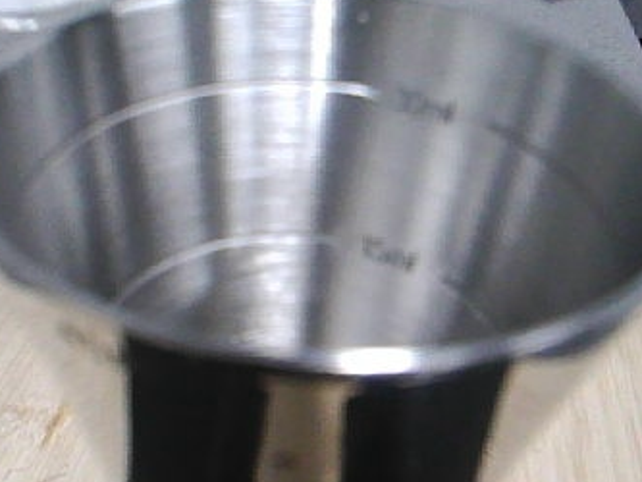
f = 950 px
Tell me the distance between the camera and the surface at (598, 114).
[a] 7 cm [b] 2 cm [c] 4 cm [d] 14 cm
Answer: a
Depth estimate for the surface at (604, 292), please.
[a] 7 cm [b] 4 cm
Answer: a
Give the range difference of the surface at (637, 421) relative to the surface at (311, 54).
[a] 20 cm [b] 44 cm [c] 9 cm
Answer: a
How distant is the surface at (311, 54) from the surface at (340, 130)? No need to be exact.
Answer: 1 cm.
depth of the surface at (344, 232)
[a] 2 cm [b] 5 cm [c] 10 cm
Answer: c
Depth to the surface at (340, 130), please.
[a] 16 cm [b] 9 cm [c] 48 cm [d] 27 cm
Answer: b
